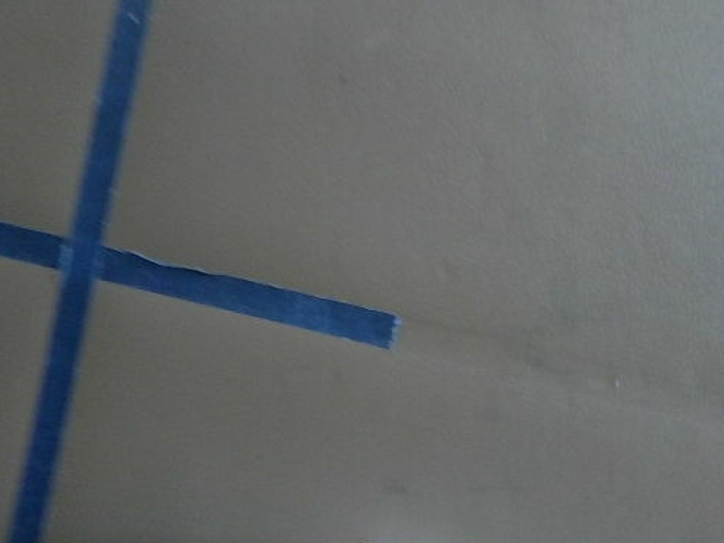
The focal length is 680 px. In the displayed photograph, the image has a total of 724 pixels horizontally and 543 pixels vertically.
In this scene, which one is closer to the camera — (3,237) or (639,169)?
(639,169)

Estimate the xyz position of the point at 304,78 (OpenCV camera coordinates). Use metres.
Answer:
(-0.016, -0.054, 0.189)

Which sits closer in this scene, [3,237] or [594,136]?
[594,136]

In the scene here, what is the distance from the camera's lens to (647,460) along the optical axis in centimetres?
18.9

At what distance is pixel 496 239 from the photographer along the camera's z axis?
0.187 m

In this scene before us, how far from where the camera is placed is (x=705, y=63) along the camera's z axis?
177 millimetres

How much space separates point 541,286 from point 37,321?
0.480 ft

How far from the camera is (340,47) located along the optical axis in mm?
187

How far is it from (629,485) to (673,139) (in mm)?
97

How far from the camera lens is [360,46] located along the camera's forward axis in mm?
186

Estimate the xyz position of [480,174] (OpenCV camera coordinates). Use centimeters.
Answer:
(3.3, -2.7, 18.6)

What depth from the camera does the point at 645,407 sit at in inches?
7.36

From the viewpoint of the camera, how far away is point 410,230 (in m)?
0.190

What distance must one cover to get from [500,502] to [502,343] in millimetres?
46

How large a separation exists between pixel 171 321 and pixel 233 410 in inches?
1.23

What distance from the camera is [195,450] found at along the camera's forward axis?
20.2 cm

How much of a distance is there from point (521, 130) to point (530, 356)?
63 millimetres

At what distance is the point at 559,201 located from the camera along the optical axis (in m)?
0.184

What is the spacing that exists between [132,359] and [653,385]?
0.486 feet

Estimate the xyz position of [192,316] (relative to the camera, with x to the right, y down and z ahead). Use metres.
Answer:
(-0.049, 0.013, 0.199)
